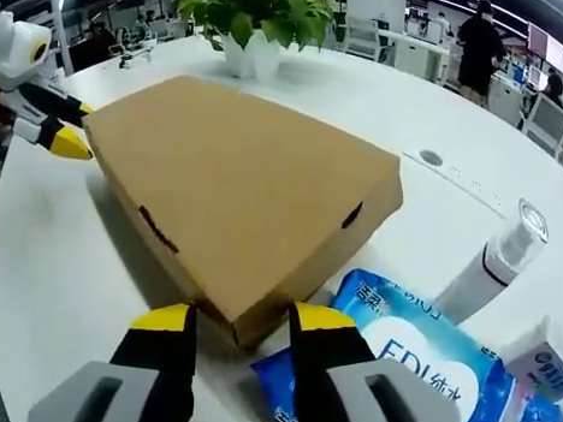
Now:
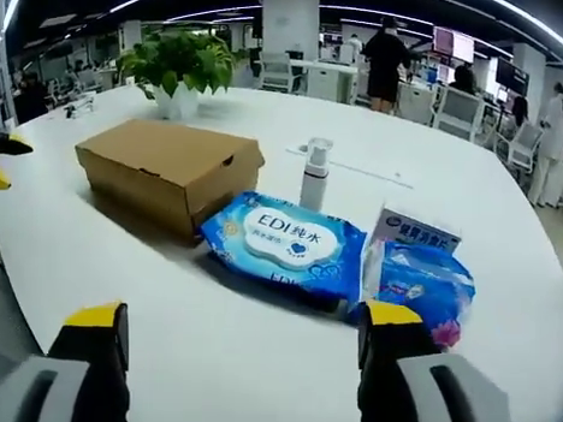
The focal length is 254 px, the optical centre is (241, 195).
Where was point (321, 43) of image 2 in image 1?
[407, 17]
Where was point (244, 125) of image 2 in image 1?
[339, 100]
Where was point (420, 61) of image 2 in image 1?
[505, 56]
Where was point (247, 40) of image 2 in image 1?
[329, 3]
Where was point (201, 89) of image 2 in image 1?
[285, 44]
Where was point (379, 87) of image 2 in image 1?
[471, 76]
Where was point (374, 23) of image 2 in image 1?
[461, 5]
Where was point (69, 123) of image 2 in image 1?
[121, 73]
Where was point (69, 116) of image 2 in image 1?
[122, 65]
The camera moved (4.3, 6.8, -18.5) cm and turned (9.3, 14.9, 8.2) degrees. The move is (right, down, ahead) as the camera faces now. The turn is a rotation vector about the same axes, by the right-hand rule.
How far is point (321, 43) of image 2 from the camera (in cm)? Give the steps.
In image 1: (407, 17)
Lens distortion: too large to triangulate
Depth by eye ≈ 485.7 cm
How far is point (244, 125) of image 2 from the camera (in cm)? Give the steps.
In image 1: (339, 100)
Lens distortion: too large to triangulate
Depth by eye ≈ 70.7 cm
